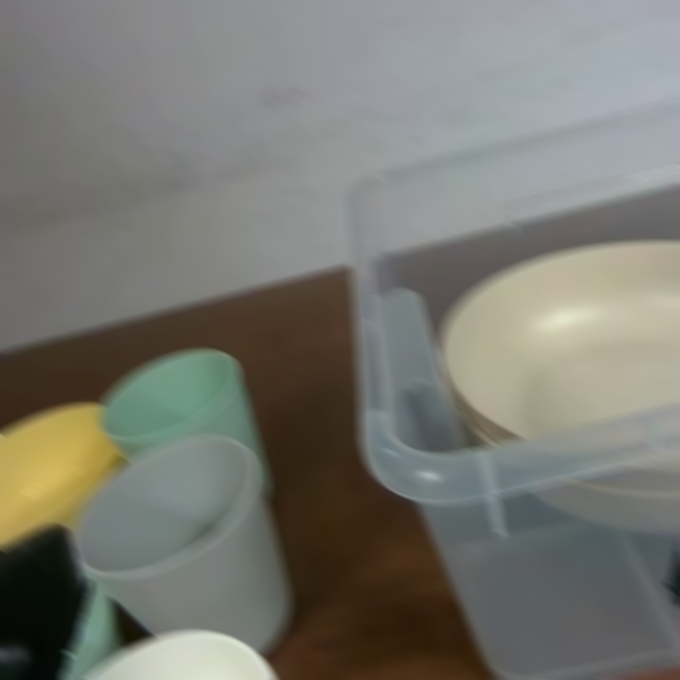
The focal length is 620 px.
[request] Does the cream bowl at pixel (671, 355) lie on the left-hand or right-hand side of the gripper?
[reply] Right.
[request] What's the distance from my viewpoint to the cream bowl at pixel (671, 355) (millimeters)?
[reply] 352 millimeters.
